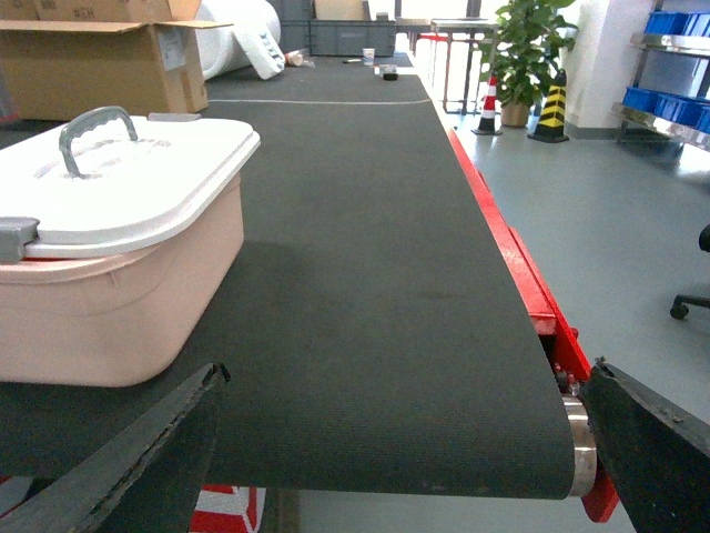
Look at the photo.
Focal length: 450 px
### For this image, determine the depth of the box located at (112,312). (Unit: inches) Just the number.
12.8

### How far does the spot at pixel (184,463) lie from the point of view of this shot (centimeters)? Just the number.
8.5

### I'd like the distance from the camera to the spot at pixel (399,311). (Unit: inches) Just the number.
19.4

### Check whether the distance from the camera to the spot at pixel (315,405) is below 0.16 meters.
no

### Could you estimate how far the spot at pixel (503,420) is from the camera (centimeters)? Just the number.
37.1

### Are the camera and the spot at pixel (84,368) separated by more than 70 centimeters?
no

